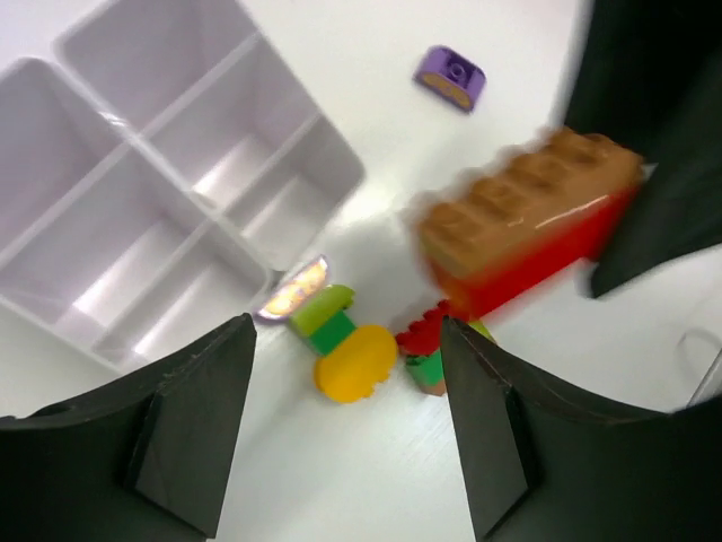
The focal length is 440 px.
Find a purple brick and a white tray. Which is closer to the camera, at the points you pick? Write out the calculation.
Purple brick: at (445, 72), depth: about 39.9 cm
White tray: at (114, 243), depth: about 29.0 cm
Compare the depths: 29.0 < 39.9
Answer: white tray
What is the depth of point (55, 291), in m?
0.268
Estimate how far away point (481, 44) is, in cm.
43.3
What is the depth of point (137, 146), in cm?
22.2
